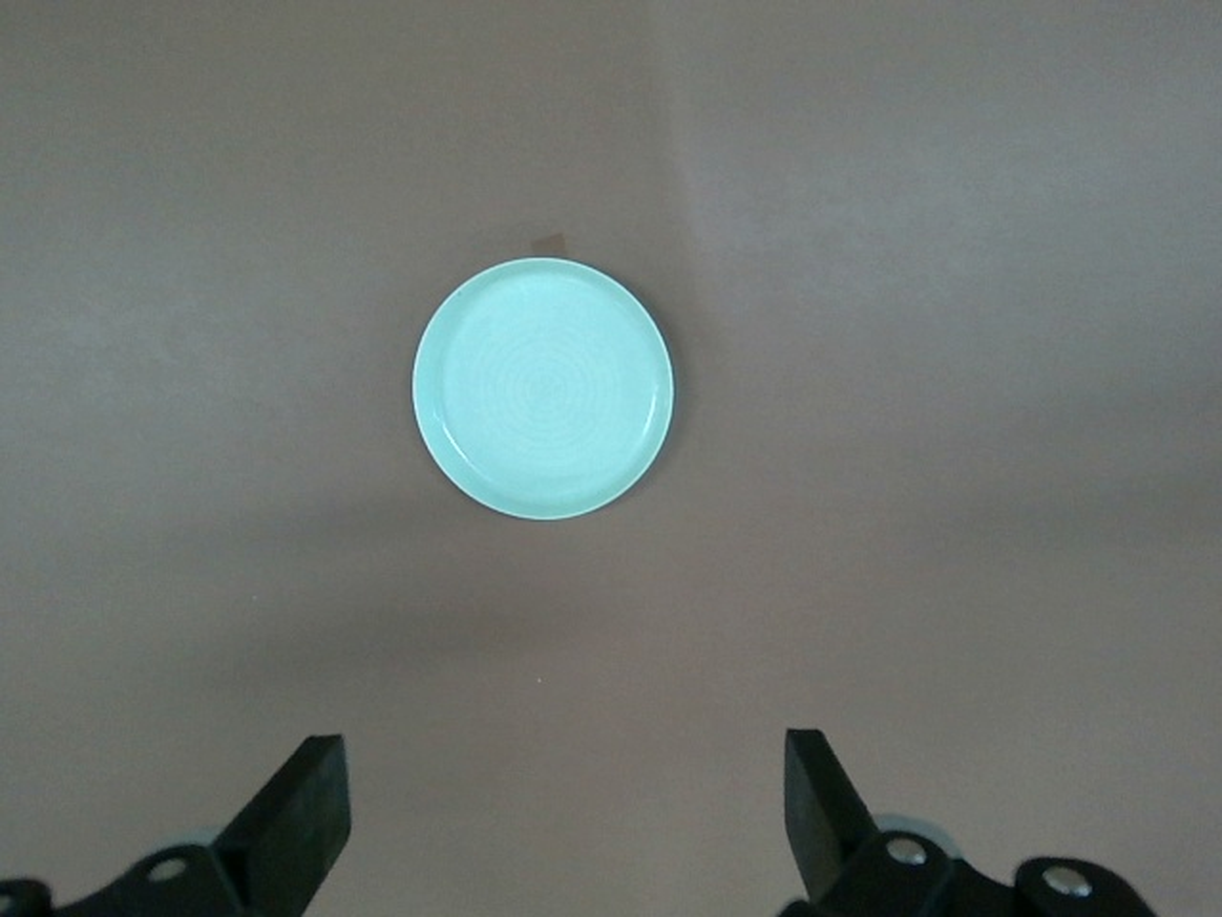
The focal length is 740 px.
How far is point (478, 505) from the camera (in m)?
0.557
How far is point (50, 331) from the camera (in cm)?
54.3
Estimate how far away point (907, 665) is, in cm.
56.8
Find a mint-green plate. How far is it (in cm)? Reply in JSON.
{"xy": [541, 381], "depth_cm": 54.1}
